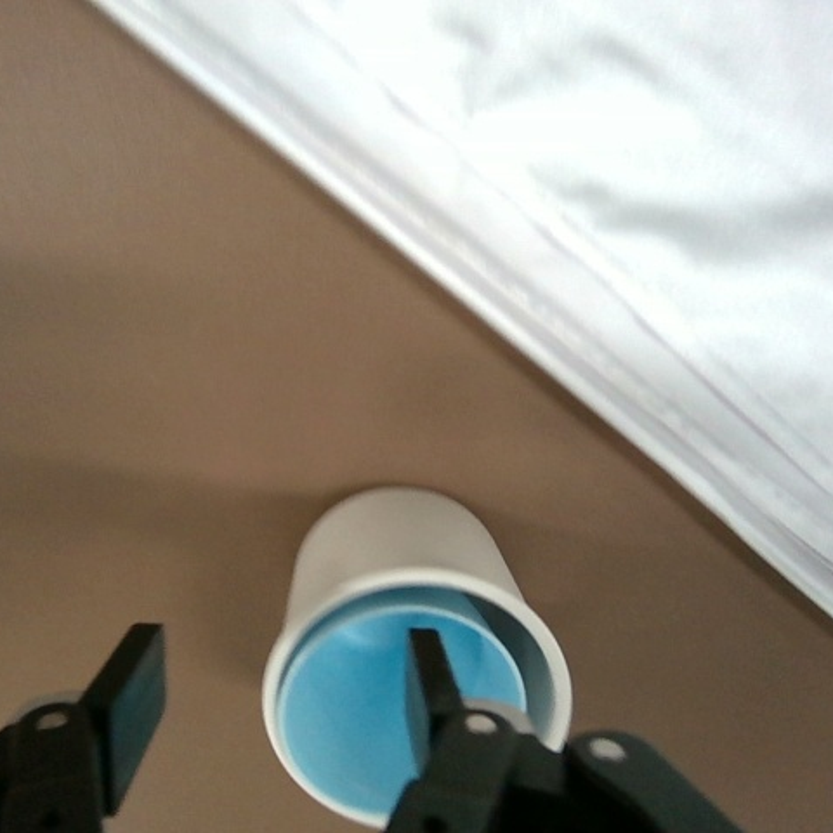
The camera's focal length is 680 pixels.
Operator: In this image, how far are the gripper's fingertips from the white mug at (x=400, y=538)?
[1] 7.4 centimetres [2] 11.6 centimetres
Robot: 1
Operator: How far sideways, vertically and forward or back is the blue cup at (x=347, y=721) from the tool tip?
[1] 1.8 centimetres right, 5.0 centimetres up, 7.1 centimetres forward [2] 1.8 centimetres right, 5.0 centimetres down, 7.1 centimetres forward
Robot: 2
